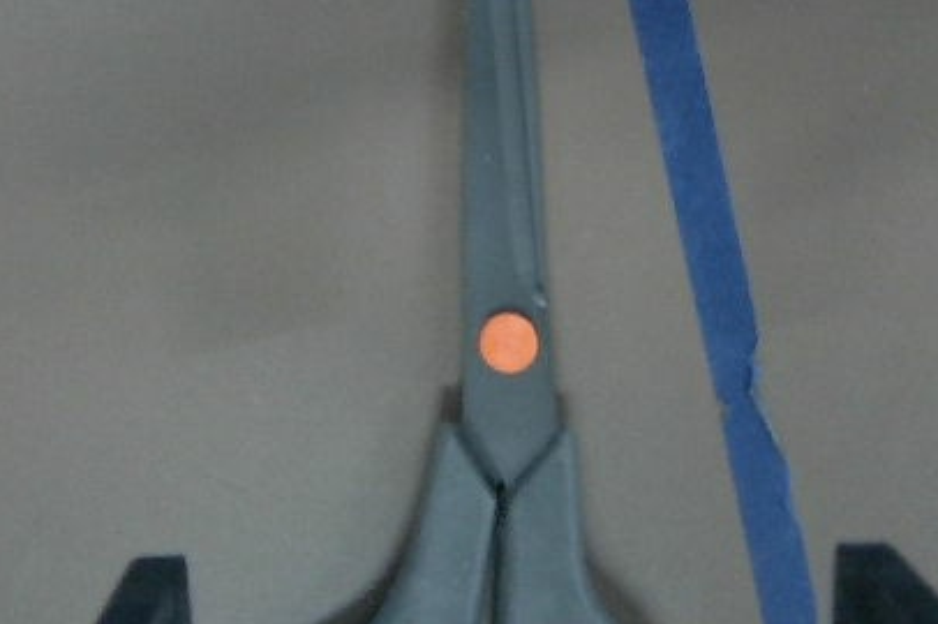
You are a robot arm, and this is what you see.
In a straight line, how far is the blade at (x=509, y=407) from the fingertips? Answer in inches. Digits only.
1.2

